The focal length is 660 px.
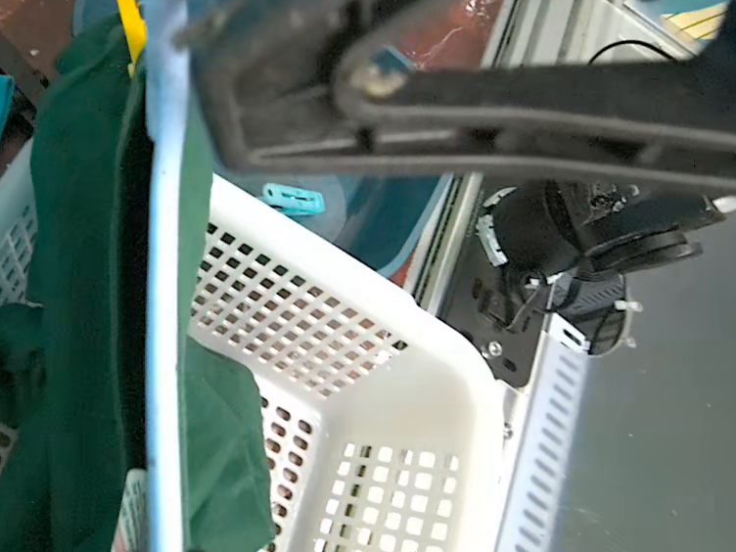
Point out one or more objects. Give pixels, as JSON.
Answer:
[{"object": "hanger wire", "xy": [167, 229]}]

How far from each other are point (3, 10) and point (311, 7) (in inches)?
16.47

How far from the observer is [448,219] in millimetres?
529

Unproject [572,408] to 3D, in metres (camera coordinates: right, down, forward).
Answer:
(0.129, 0.083, 0.534)

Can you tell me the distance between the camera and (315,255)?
333mm

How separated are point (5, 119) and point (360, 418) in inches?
10.47

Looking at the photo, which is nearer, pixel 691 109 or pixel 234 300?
pixel 691 109

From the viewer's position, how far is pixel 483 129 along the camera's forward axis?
0.263 feet

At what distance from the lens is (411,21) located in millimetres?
64

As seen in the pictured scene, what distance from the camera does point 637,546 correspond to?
1.730 feet

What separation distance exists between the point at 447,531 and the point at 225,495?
107 millimetres

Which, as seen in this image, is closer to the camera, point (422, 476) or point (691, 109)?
point (691, 109)

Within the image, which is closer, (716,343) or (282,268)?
(282,268)

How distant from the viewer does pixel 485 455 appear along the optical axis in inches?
14.03

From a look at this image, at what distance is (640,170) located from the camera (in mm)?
87

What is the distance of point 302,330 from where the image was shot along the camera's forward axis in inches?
14.62

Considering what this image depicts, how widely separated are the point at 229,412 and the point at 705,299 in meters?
0.428

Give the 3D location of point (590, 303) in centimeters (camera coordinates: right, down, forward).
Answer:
(15.2, 1.6, 56.5)
